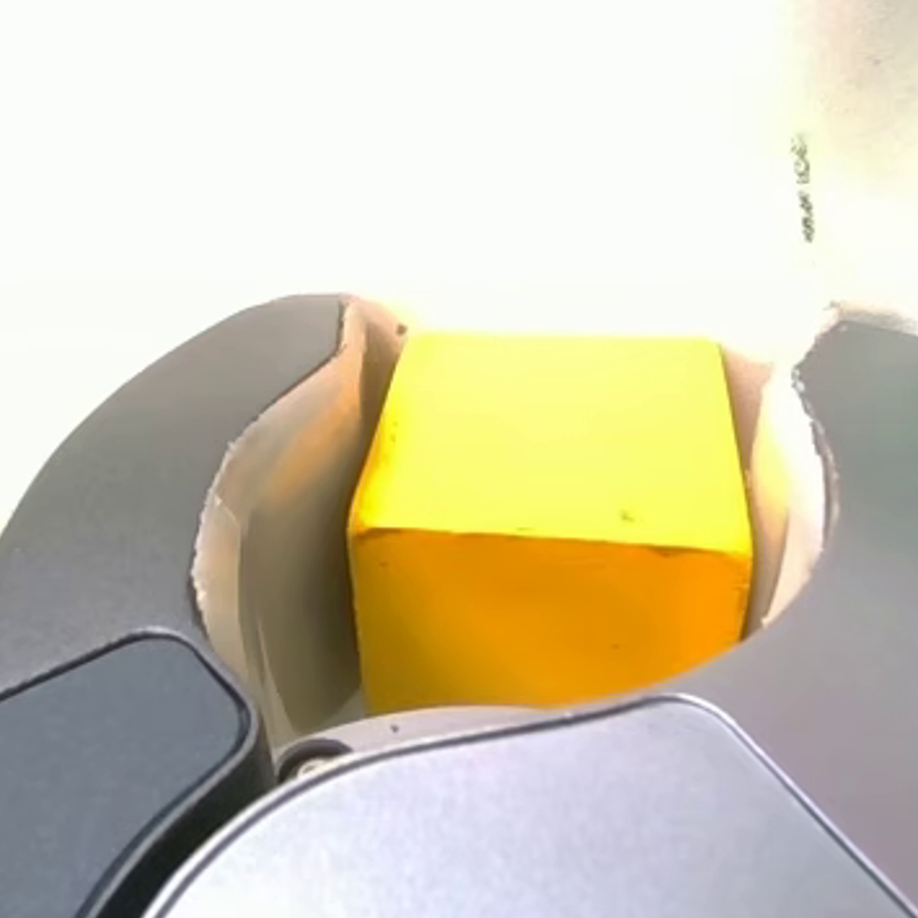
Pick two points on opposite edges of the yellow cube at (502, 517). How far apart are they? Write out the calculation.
True span ≈ 4.0 cm
Endpoints: (350, 524), (747, 507)
Apparent span = √((747 - 350)² + (524 - 507)²) = 397 px
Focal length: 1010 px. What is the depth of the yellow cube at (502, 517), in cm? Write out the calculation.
Distance = focal length × true span / apparent span = 1010 × 4.0 / 397 = 10.2 cm
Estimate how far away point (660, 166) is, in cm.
11.7
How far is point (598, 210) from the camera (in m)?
0.122
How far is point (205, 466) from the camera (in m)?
0.089
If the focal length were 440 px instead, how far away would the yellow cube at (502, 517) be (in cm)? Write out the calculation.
Distance = focal length × true span / apparent span = 440 × 4.0 / 397 = 4.4 cm
